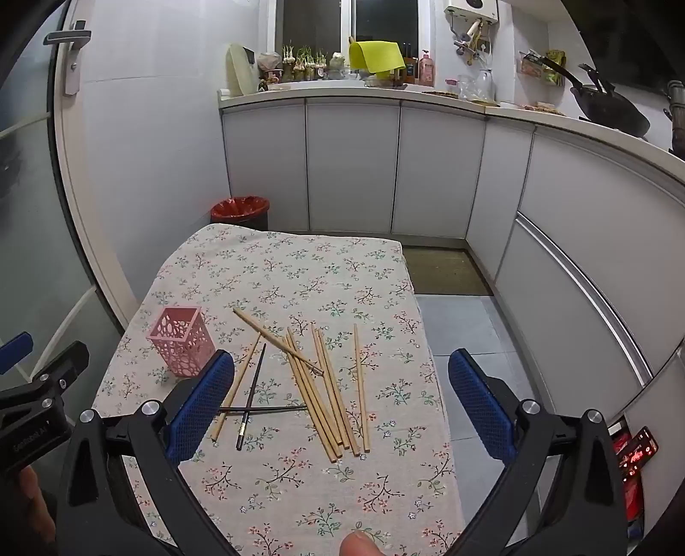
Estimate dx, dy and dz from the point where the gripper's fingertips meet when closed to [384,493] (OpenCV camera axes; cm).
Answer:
(5.0, 22.0, 10.8)

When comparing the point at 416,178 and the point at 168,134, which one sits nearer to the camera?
the point at 168,134

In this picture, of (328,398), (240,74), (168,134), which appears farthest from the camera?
(240,74)

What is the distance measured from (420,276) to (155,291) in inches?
39.44

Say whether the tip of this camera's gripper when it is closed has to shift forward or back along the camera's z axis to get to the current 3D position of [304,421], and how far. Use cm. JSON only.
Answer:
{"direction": "forward", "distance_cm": 19.5}

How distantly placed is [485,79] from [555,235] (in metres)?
1.181

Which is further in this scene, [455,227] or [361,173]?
[455,227]

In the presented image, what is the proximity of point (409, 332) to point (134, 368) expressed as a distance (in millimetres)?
525

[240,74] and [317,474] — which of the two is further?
[240,74]

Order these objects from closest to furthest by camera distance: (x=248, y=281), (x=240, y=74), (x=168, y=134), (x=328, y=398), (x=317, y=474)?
(x=317, y=474) → (x=328, y=398) → (x=248, y=281) → (x=168, y=134) → (x=240, y=74)

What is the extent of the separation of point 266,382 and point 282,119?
1.041 metres

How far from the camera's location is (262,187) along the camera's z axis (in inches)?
45.57

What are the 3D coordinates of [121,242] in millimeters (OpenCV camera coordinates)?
(-607, -103, 531)

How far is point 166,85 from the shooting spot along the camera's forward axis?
0.543 meters

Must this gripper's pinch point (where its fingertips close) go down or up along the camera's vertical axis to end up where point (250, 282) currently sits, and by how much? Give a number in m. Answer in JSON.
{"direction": "up", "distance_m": 0.030}

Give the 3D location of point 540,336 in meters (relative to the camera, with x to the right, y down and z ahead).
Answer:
(0.600, 0.173, 0.621)

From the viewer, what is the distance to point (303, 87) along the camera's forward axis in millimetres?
1292

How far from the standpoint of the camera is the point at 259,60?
3.717 ft

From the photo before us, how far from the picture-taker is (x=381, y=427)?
31.5 cm

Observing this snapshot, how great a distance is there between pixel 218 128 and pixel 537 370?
1544 mm

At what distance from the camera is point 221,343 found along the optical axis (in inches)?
17.10

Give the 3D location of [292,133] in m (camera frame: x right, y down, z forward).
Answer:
(-0.215, -0.632, 1.004)

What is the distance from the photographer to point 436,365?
0.760 metres

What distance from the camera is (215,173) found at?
1012 mm

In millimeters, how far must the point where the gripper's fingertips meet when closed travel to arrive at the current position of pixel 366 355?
309

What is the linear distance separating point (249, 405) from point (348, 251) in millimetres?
446

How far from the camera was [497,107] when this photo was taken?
0.740m
